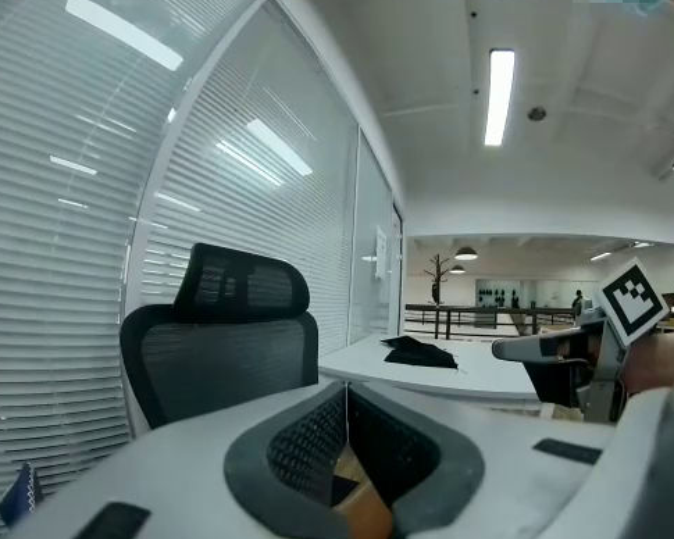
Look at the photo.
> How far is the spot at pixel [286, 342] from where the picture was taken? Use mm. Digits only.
569
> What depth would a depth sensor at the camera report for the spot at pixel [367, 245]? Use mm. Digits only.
1669
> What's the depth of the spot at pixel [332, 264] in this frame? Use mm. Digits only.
1134
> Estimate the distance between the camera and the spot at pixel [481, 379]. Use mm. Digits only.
652
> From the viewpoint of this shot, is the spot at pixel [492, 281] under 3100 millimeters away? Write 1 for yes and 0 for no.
0
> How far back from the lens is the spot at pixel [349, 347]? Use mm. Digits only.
1195
